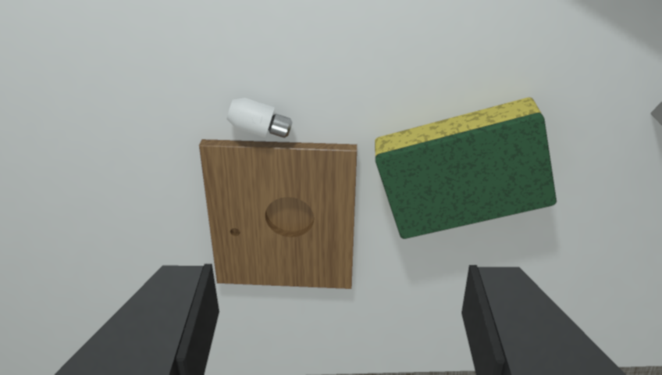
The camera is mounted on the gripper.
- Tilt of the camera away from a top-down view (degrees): 33
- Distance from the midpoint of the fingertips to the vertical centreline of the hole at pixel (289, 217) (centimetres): 18.1
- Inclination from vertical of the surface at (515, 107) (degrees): 0
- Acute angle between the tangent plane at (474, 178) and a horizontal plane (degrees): 0
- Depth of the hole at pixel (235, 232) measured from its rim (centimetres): 0.4
